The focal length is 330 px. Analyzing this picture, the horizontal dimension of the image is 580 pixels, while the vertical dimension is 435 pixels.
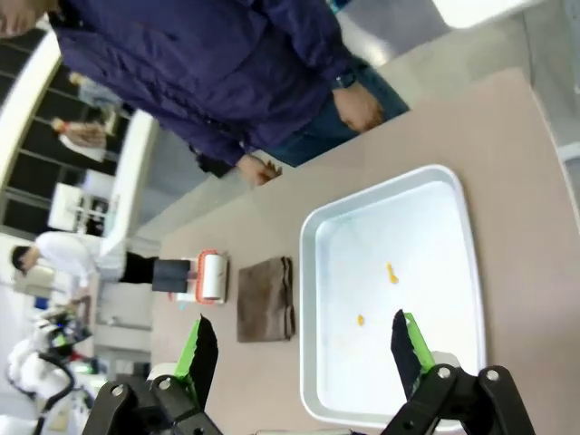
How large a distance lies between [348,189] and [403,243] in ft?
0.50

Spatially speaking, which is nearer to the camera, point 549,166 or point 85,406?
point 549,166

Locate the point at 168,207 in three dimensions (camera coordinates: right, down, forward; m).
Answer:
(-1.233, -0.169, 3.213)

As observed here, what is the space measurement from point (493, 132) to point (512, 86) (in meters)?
0.08

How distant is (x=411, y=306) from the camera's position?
16.80 inches

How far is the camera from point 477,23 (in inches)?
17.31

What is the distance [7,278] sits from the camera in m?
3.68

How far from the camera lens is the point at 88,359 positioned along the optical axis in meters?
2.09

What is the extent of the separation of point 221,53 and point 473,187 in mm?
462

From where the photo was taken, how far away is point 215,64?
0.54 m

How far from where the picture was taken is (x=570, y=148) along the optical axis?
838 mm

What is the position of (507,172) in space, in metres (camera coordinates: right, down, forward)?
(0.284, -0.068, 0.364)

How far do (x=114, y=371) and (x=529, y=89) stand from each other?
8.840 ft

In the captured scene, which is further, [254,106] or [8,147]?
[8,147]

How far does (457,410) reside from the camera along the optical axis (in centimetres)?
8.1

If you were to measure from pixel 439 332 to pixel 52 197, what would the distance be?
5831mm

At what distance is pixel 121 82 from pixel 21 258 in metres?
2.38

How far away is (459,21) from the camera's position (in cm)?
45.9

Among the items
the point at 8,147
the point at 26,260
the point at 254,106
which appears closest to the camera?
the point at 254,106

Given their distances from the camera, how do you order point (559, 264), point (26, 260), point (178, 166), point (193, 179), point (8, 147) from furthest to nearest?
point (8, 147)
point (178, 166)
point (193, 179)
point (26, 260)
point (559, 264)

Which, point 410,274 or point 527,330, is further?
point 410,274

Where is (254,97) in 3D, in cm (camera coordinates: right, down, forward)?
(-6.8, -24.5, 60.4)

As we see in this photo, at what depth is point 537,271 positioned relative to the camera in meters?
0.31
